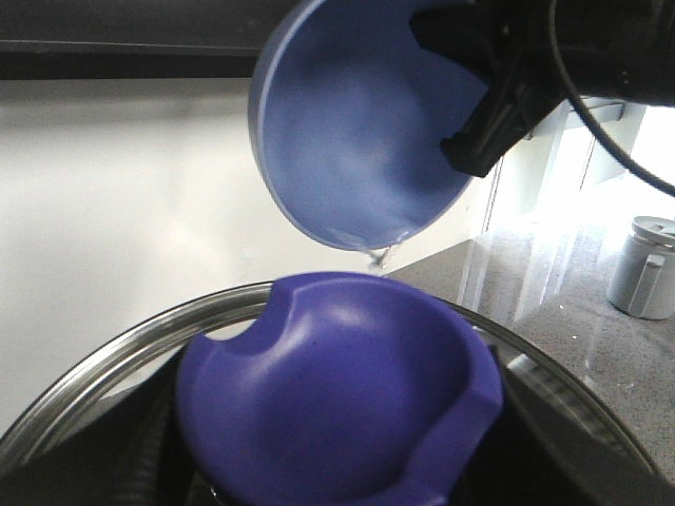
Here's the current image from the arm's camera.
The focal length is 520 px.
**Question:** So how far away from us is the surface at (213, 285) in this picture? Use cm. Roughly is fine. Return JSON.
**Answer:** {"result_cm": 55}

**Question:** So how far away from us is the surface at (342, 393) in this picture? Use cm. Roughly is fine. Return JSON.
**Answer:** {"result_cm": 8}

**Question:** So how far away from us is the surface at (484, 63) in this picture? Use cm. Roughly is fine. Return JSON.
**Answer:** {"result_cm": 28}

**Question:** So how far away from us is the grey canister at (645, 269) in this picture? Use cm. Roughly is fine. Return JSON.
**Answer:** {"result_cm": 70}

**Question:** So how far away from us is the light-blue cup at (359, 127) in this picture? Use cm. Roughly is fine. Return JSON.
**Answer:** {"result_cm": 32}

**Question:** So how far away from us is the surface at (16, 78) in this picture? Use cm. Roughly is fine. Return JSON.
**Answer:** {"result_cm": 31}

